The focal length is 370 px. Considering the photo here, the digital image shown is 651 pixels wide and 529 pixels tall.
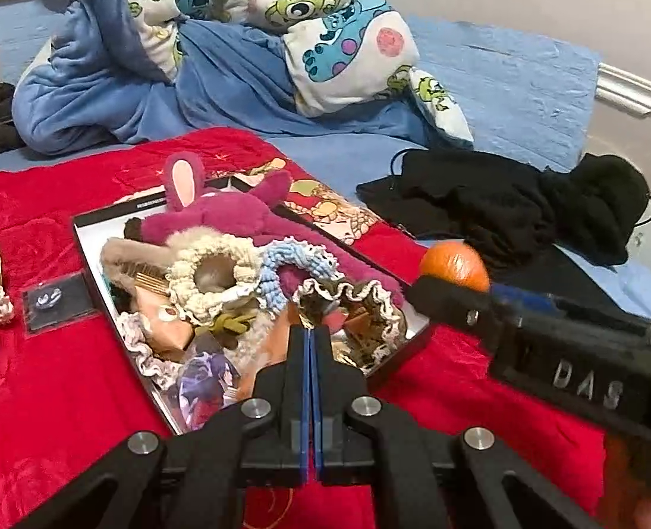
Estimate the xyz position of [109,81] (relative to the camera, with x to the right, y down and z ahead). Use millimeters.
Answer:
(-485, -407, 638)

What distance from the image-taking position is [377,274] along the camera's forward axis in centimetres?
29.8

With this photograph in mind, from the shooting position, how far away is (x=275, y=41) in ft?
2.75

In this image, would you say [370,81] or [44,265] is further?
[370,81]

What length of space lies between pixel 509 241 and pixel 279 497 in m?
0.38

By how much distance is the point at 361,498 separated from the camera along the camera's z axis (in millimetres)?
177

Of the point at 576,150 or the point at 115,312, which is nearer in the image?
the point at 115,312

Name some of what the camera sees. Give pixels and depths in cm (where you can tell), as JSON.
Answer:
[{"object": "orange-brown snack packet", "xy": [279, 328]}, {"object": "tray", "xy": [90, 259]}, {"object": "pink plush rabbit", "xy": [215, 218], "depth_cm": 29.5}, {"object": "small black card", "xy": [57, 298], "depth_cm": 26.2}]

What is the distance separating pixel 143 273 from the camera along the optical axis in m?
0.23

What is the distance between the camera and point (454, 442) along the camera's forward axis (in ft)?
0.23

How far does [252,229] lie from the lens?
30.1cm

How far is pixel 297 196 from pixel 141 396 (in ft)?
1.15

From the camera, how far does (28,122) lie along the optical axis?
1.709ft

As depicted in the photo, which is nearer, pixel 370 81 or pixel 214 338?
pixel 214 338

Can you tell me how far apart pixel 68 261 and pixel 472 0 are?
114.8 centimetres

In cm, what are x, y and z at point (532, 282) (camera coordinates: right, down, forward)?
(24.8, 2.5, 38.5)

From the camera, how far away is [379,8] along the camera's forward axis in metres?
0.78

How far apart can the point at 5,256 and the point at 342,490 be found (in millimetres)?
419
